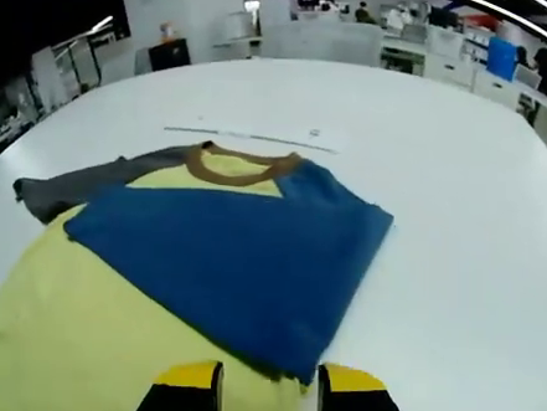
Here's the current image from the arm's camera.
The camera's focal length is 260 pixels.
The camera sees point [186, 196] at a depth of 24.5 cm.
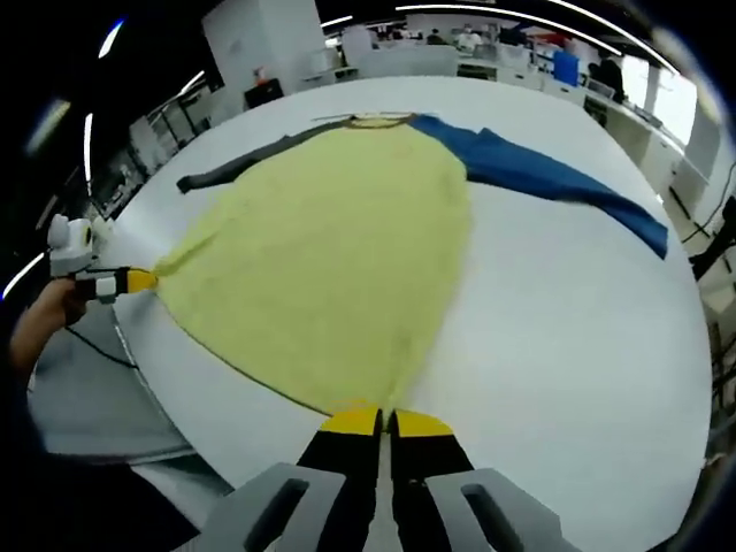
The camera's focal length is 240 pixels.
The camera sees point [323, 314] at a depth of 15.4 cm.
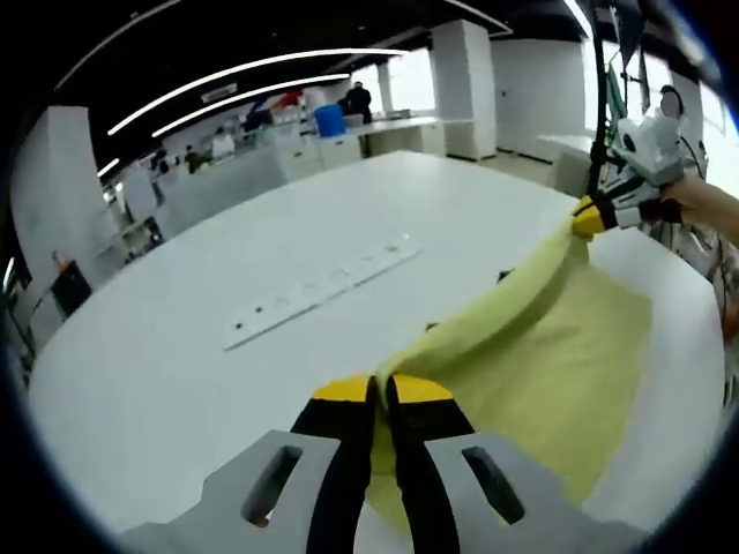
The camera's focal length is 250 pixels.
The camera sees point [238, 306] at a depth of 28.9 cm.
